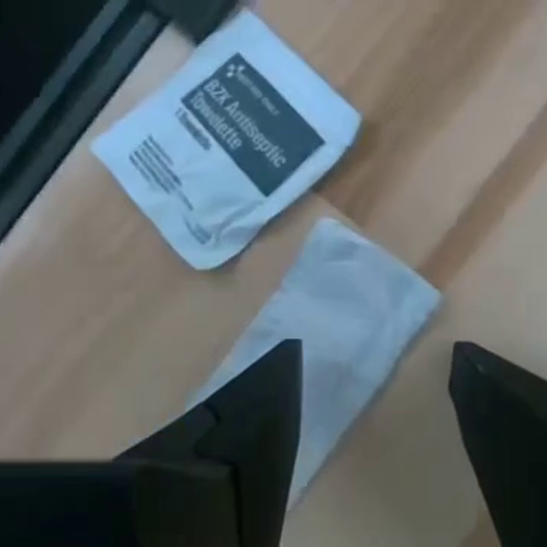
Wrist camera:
Question: If this photo were flipped vertically, top to bottom, would the antiseptic towelette label at [225, 135] be on the left or right side of the plain white packet at [331, 342]?
Answer: left

Question: Name the side of the plain white packet at [331, 342] where the antiseptic towelette label at [225, 135] isn't, left or right.
Answer: right

